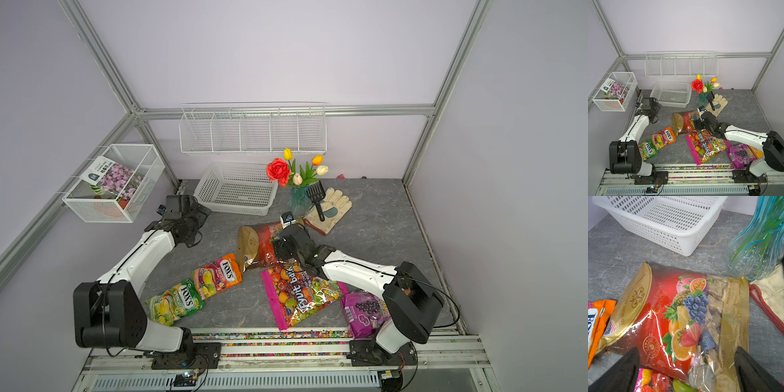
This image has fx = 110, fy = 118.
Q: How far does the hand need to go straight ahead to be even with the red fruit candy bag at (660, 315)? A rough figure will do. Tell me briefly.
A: Roughly 0.09m.
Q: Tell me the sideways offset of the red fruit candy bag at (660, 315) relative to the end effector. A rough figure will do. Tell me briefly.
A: My estimate is 0.04m to the left.
